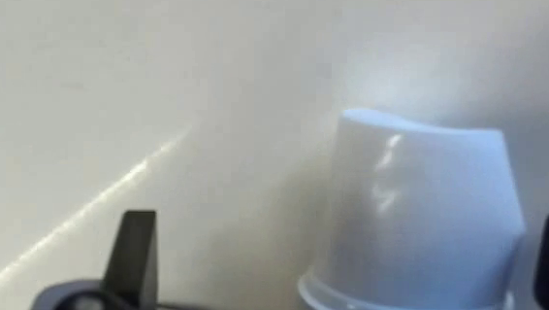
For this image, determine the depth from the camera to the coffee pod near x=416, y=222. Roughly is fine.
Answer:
roughly 17 cm
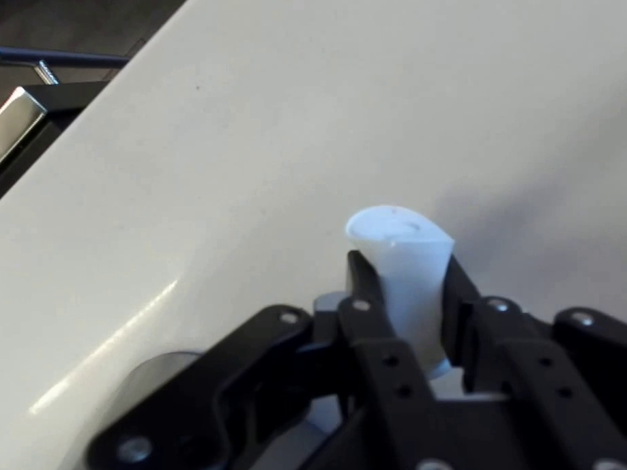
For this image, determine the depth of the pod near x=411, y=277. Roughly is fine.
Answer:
roughly 15 cm
